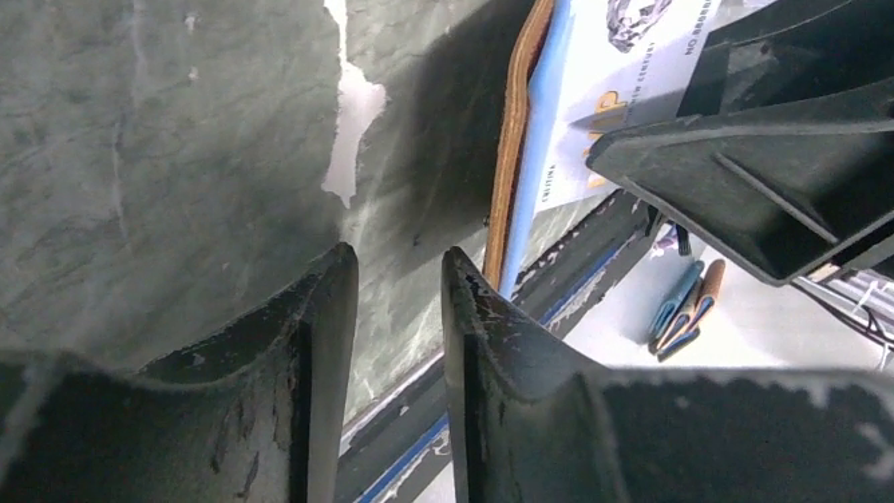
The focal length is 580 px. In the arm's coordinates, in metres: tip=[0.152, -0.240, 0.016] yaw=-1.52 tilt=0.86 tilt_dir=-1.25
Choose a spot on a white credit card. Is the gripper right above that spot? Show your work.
White credit card: pixel (644, 35)
Going straight down, the gripper lands at: (358, 226)
Offset right in the picture ≈ 0.088 m
Offset up in the picture ≈ 0.036 m
Picture right, in the arm's axes = (cos(yaw), sin(yaw)) = (cos(-1.52), sin(-1.52)) = (0.051, -0.999)
Picture up, in the arm's axes = (-sin(yaw), cos(yaw)) = (0.999, 0.051)
Move = offset right * picture right + offset up * picture up = 0.088 * (0.051, -0.999) + 0.036 * (0.999, 0.051) = (0.040, -0.086) m
Goal = tip + move = (0.152, -0.240) + (0.040, -0.086) = (0.192, -0.326) m
Distance to move = sqrt(0.040^2 + (-0.086)^2) = 0.095 m
Lined up (within 0.02 m)? 0.095 >= 0.02, so no
